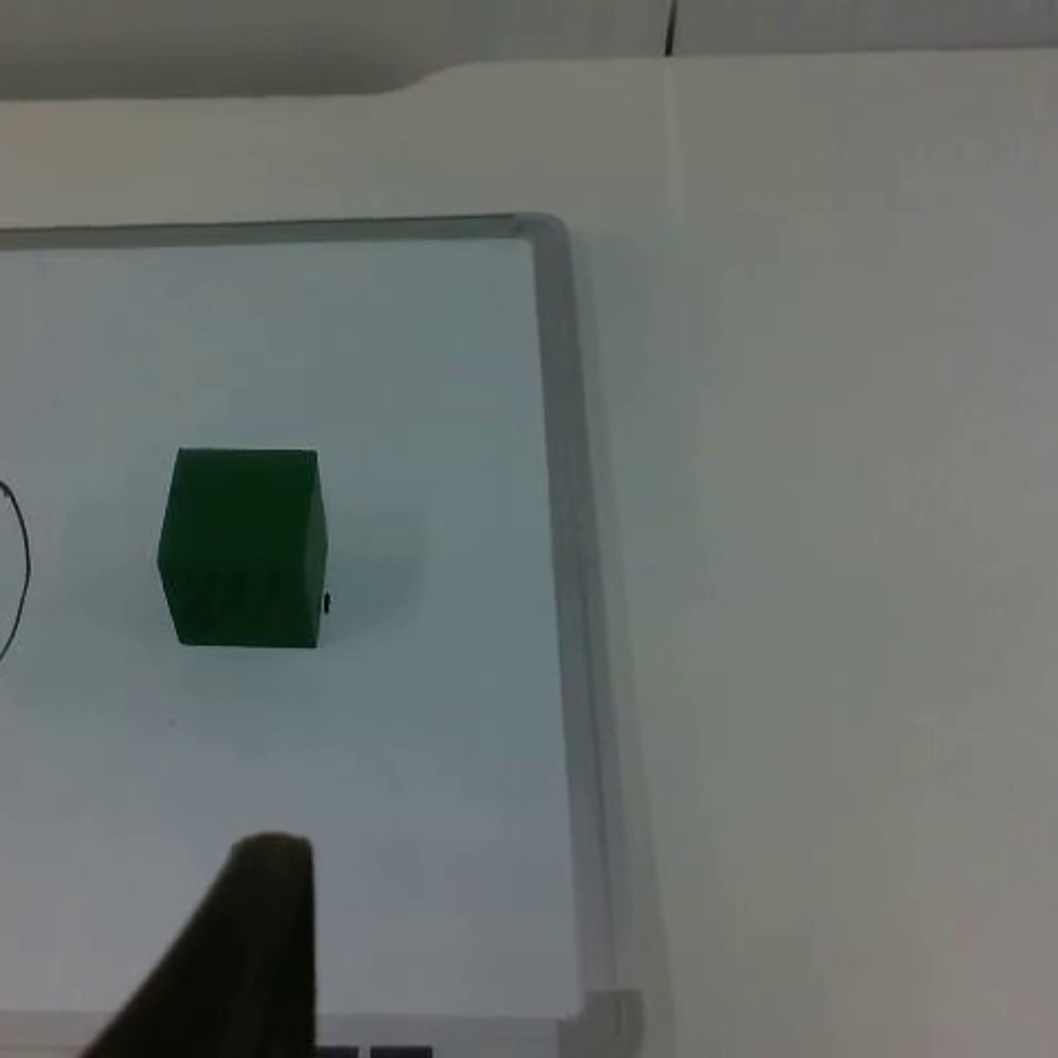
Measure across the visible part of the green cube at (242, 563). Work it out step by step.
Physical size ≈ 6.8 cm
Endpoints: (242, 450), (242, 646)
Apparent size = 646 - 450 = 196 px
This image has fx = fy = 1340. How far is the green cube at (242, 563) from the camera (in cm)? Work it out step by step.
Distance = focal length · physical size / apparent size = 1340 · 6.8 / 196 = 46.5 cm
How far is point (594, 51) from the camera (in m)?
0.721
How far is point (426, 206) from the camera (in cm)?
63.1
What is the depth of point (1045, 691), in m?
0.439
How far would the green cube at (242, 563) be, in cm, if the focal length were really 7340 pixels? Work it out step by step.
Distance = focal length · physical size / apparent size = 7340 · 6.8 / 196 = 254.7 cm
